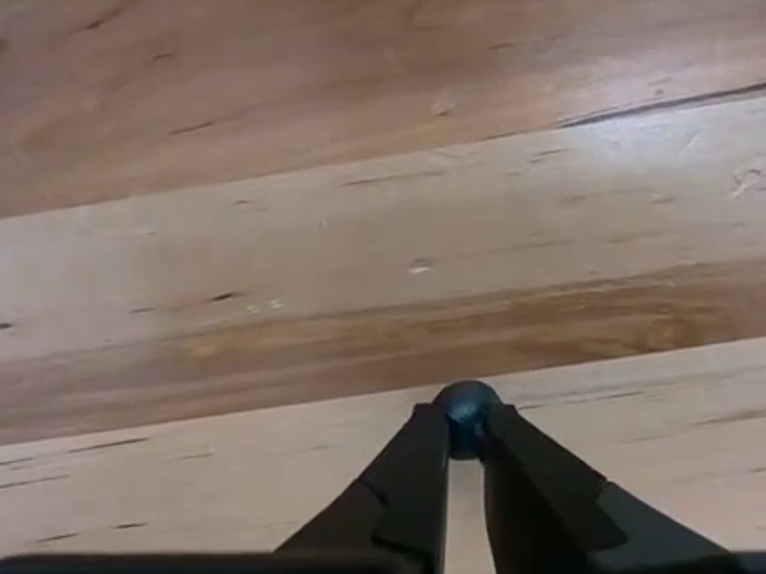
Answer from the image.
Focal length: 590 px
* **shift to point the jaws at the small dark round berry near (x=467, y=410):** Left: 1 millimetre, up: 3 millimetres
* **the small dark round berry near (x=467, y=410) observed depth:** 112 millimetres
